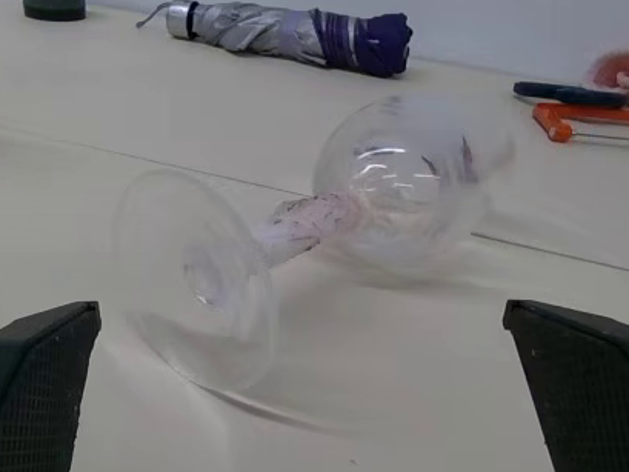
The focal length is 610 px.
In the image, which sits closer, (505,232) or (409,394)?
(409,394)

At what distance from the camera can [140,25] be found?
0.633 metres

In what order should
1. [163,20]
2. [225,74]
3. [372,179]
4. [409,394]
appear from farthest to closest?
[163,20]
[225,74]
[372,179]
[409,394]

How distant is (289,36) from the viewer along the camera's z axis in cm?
57.1

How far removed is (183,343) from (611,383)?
0.495 ft

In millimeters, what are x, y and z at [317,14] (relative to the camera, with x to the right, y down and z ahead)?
(2, -205, 576)

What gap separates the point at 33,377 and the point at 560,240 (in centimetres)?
30.4

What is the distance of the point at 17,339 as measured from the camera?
7.3 centimetres

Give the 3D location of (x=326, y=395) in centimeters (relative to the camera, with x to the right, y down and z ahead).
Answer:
(0.4, 5.2, 19.5)

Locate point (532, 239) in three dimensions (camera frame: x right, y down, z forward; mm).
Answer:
(110, 2, 324)

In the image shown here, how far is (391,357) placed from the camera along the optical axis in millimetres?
217

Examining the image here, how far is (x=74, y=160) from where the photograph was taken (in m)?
0.324

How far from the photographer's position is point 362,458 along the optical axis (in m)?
0.175

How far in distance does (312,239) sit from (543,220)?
6.66 inches

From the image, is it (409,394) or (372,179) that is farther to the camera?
(372,179)

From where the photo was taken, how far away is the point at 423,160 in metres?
0.271

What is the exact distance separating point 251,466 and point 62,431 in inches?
3.79

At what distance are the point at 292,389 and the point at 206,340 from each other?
35 mm

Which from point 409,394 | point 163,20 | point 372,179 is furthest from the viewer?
point 163,20

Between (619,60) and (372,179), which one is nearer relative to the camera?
(372,179)

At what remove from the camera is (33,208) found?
0.270 m

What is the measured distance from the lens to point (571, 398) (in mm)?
87

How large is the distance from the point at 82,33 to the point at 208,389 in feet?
1.657
